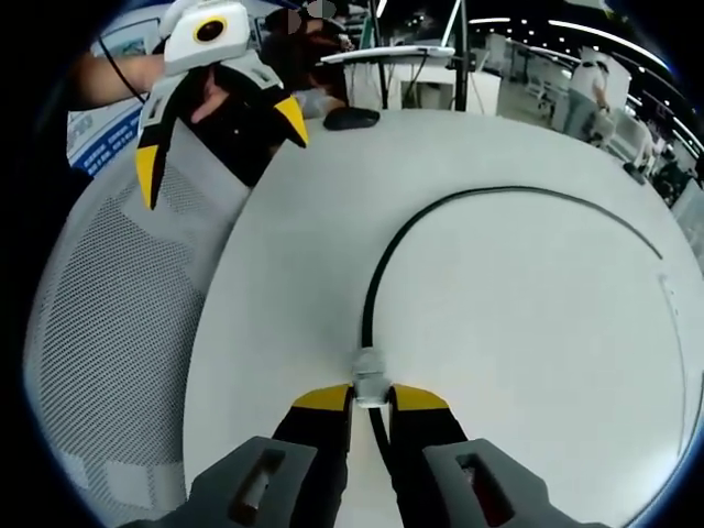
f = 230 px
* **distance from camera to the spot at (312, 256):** 18.8 cm
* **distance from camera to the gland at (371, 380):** 10.9 cm
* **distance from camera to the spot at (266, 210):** 23.5 cm
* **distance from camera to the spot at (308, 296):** 16.7 cm
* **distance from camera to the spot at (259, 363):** 14.1 cm
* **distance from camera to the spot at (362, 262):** 18.0 cm
